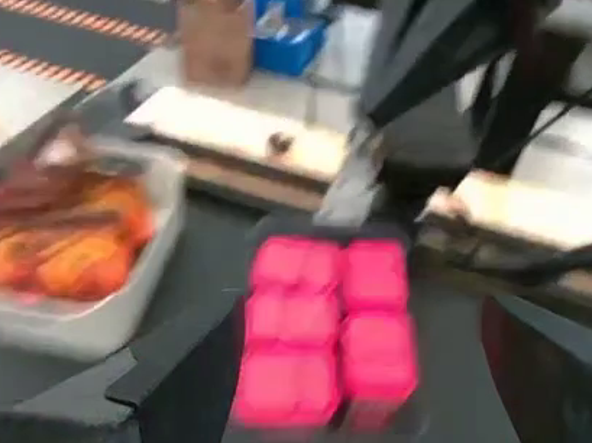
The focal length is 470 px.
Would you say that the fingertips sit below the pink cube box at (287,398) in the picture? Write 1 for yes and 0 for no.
0

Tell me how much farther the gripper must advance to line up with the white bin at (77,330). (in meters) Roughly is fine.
0.21 m

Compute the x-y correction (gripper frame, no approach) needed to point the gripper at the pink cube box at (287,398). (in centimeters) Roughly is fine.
3 cm left / 15 cm down

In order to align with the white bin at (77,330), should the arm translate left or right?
left

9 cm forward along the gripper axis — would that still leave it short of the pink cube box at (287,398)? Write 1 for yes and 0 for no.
1

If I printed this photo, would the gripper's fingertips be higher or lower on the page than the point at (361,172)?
lower

